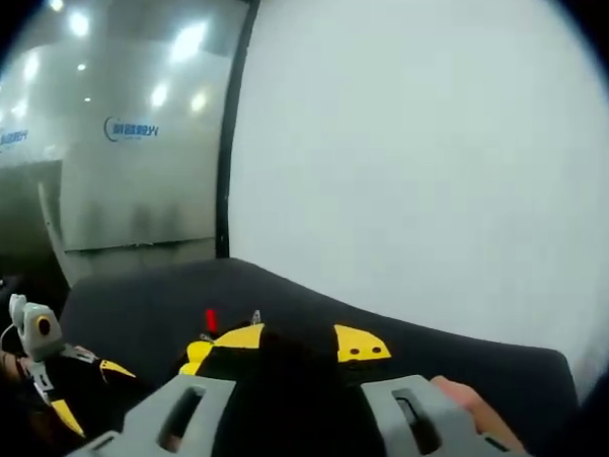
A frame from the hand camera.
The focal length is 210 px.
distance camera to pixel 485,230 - 30.6 cm
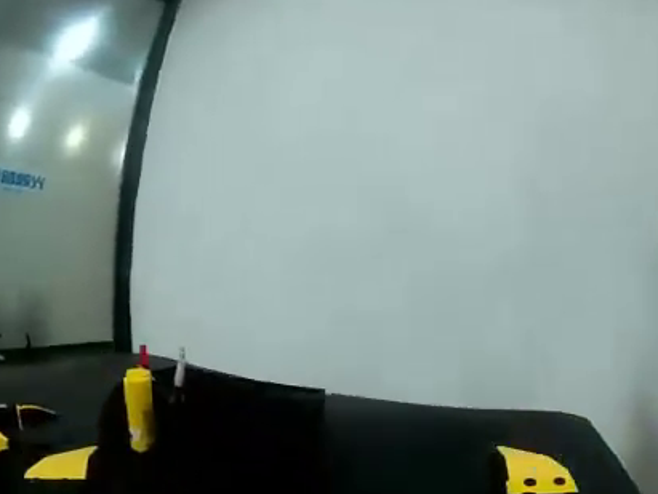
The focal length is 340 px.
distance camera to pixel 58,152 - 76.9 cm
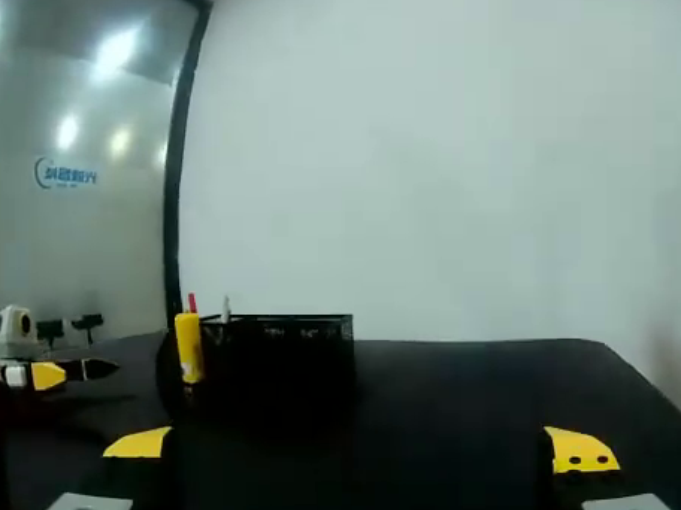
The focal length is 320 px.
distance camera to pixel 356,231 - 70.5 cm
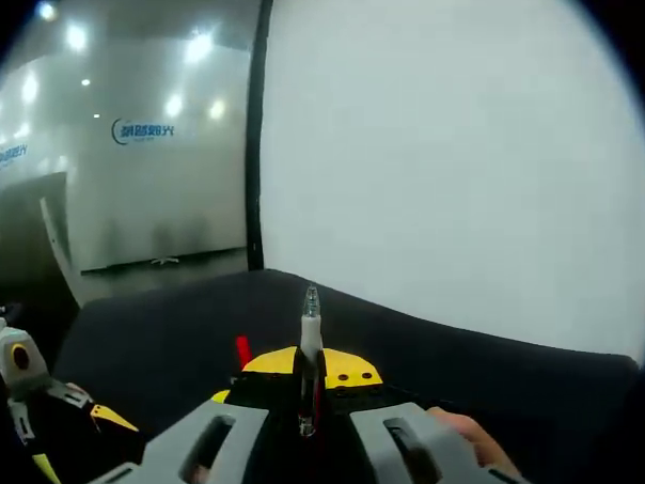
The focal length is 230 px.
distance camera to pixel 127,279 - 54.5 cm
